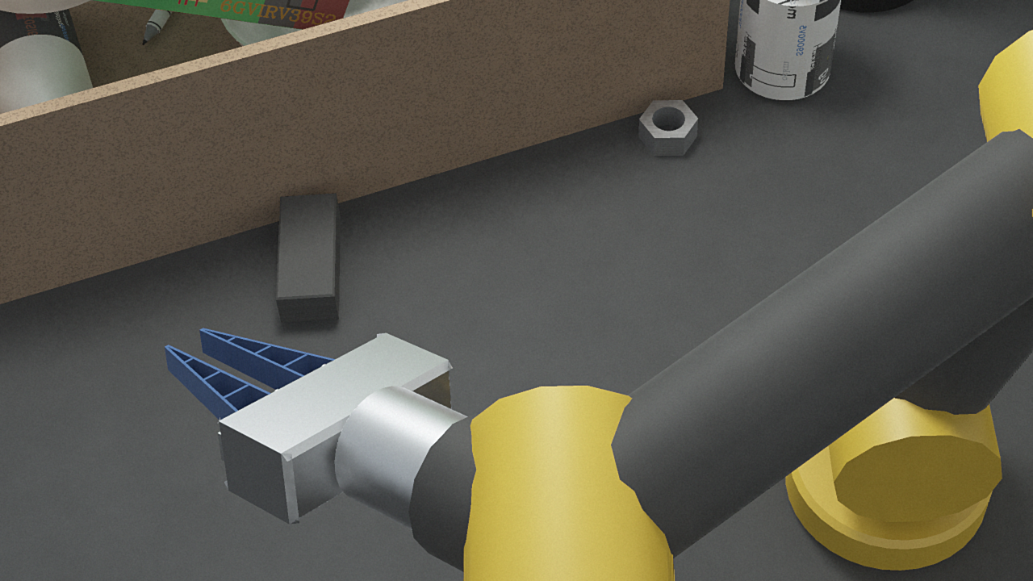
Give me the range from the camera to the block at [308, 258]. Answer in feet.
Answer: 4.2 feet.
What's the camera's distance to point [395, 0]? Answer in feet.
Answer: 4.7 feet.
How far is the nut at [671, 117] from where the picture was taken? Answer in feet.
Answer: 4.5 feet.
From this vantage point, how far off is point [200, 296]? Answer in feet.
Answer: 4.2 feet.
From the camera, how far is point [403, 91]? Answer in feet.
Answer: 4.2 feet.
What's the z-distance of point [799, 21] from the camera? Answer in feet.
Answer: 4.3 feet.
